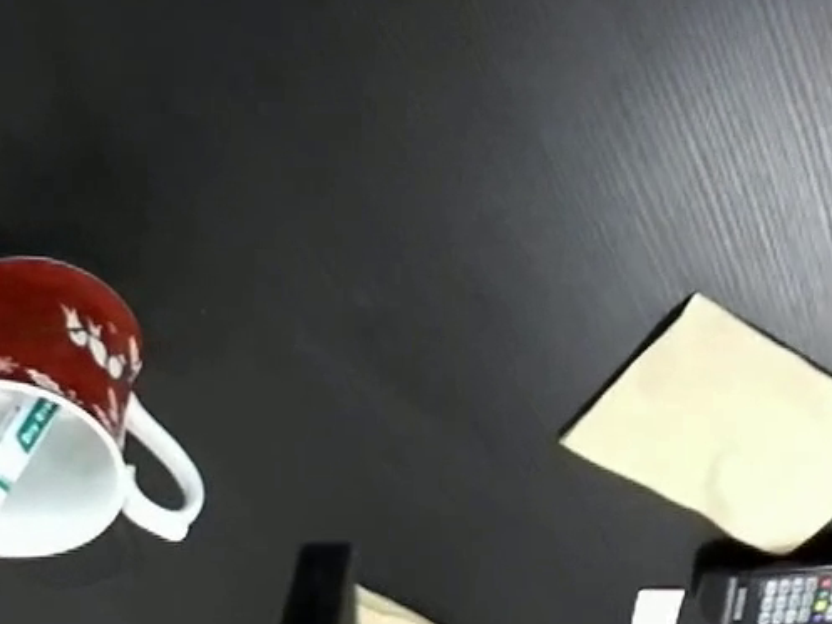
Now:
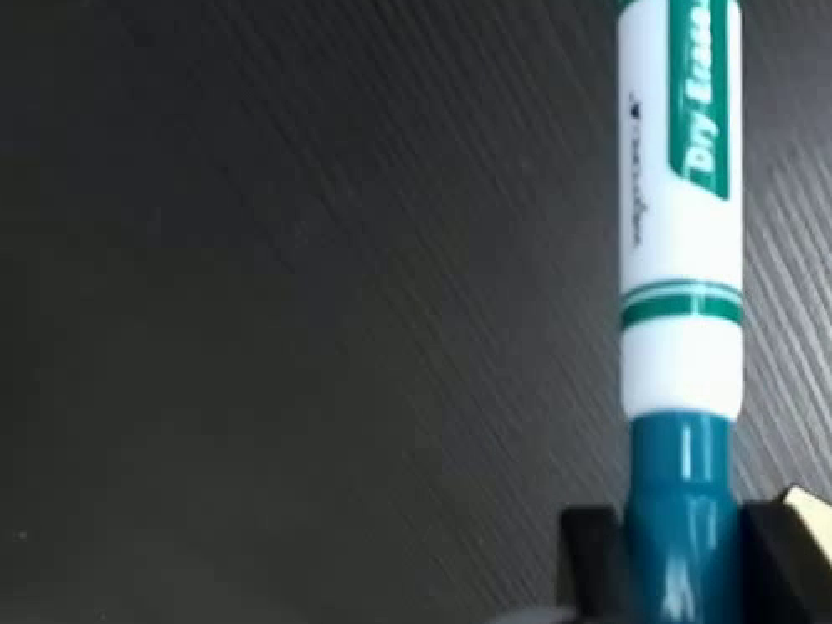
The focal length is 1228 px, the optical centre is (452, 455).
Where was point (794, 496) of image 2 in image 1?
[696, 299]
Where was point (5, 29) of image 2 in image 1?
[242, 2]
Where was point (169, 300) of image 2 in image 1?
[321, 169]
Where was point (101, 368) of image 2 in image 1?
[272, 211]
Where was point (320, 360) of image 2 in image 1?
[411, 208]
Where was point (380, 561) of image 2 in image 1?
[435, 338]
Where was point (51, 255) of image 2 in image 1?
[251, 139]
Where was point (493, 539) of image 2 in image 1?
[507, 325]
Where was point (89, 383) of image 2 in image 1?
[264, 220]
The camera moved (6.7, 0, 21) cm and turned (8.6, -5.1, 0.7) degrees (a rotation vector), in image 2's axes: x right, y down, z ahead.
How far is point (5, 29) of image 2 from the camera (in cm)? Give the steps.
Match in image 1: (242, 2)
Lens distortion: small
Without the rotation = (242, 2) rotated by (-8.6, 5.1, -0.7) degrees = (356, 207)
Shift in x = 356 − 5 = 351 px
Pixels from centre = 356 − 452 = -96 px
Depth = (focal length × move right − pixels from centre × move ahead) ÷ shift = (1228 × 6.7 − (-96) × 21) ÷ 351 = (8227.6 − (-2016)) ÷ 351 = 10243.6 ÷ 351 = 29.2 cm
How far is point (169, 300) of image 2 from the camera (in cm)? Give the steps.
Match in image 1: (321, 169)
Lens distortion: small
Without the rotation = (321, 169) rotated by (-8.6, 5.1, -0.7) degrees = (430, 360)
Shift in x = 430 − 169 = 261 px
Pixels from centre = 430 − 452 = -22 px
Depth = (focal length × move right − pixels from centre × move ahead) ÷ shift = (1228 × 6.7 − (-22) × 21) ÷ 261 = (8227.6 − (-462)) ÷ 261 = 8689.6 ÷ 261 = 33.3 cm
